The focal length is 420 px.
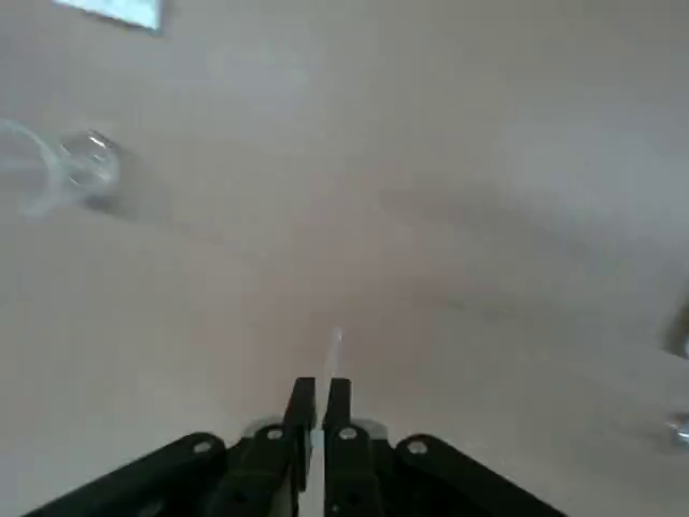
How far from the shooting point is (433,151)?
16.53 inches

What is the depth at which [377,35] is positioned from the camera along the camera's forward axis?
0.391 m

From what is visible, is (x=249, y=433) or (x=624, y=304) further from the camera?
(x=249, y=433)

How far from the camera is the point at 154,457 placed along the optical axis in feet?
0.325

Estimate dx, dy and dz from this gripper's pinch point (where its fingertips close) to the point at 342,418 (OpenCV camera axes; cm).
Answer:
(0.7, -0.7, -3.7)

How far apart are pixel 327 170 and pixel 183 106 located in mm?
158

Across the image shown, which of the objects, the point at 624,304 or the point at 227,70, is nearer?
the point at 227,70

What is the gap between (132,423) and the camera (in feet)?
1.757

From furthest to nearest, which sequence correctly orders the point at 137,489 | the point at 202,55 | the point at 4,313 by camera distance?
1. the point at 4,313
2. the point at 202,55
3. the point at 137,489

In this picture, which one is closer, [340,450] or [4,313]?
[340,450]

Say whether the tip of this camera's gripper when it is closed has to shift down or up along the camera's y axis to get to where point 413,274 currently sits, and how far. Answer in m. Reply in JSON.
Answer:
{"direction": "up", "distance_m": 0.040}

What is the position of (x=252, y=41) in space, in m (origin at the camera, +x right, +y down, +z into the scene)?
(-0.090, -0.213, 0.397)

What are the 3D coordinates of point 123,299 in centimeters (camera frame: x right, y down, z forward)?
(-26.0, 4.1, 48.4)

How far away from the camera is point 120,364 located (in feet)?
1.674

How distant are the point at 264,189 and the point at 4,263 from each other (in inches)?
12.59

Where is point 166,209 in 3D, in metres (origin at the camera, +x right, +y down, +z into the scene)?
(-0.194, -0.059, 0.450)

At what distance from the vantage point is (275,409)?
0.519 metres

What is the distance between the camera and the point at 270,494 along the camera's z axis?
0.280 feet

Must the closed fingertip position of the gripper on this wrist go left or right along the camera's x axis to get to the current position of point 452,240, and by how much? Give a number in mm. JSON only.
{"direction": "right", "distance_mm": 122}

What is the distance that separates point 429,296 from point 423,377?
103 millimetres

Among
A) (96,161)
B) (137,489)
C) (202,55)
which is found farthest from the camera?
(96,161)

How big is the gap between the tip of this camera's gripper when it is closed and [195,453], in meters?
0.064

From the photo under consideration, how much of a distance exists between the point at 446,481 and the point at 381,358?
0.407 meters

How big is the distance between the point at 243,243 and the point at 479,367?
306 mm

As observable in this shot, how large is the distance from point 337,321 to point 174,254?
0.197m

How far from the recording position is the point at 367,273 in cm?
46.1

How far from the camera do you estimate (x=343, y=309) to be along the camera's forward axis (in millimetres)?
475
